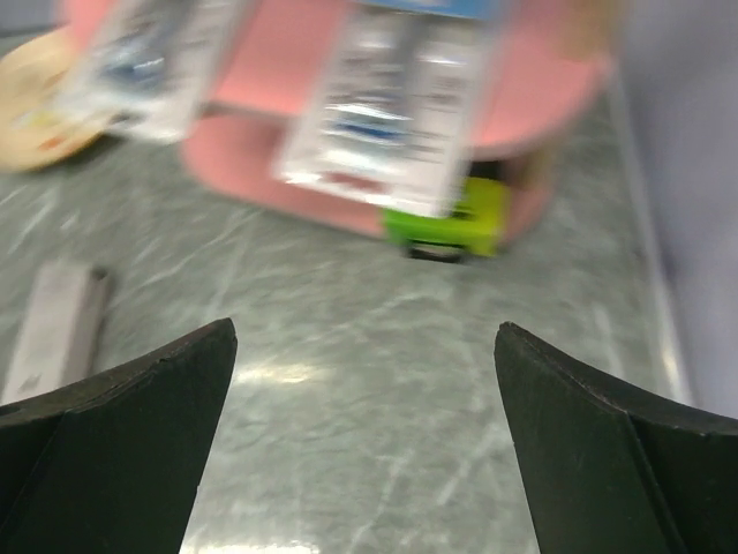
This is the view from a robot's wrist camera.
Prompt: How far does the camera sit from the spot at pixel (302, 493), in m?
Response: 0.395

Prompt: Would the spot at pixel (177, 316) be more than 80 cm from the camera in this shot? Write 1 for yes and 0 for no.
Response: 0

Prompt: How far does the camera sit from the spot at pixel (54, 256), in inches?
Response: 19.8

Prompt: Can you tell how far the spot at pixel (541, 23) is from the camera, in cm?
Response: 27.8

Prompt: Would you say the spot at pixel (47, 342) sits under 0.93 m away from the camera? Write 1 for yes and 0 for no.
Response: 1

